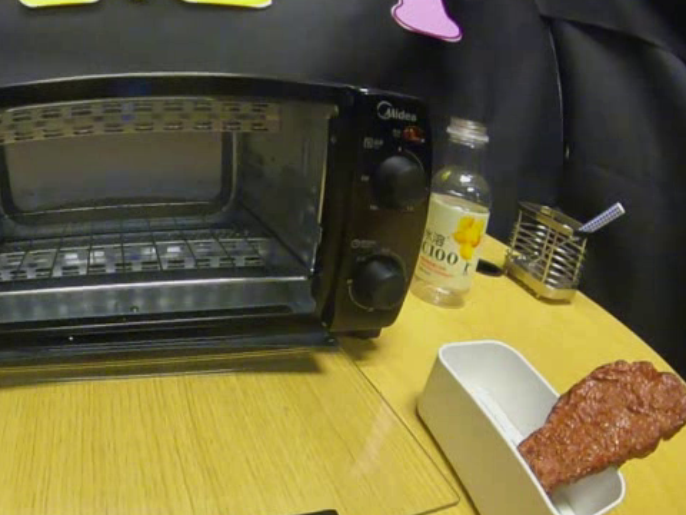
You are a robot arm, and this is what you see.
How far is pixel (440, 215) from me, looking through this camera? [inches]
Around 15.7in.
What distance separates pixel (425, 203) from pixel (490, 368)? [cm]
Best guess: 12.2cm.
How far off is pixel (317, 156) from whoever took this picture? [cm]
Estimated at 26.5cm.
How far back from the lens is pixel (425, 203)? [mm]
286mm.
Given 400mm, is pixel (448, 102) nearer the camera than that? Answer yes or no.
No.
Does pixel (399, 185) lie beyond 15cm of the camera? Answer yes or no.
Yes.
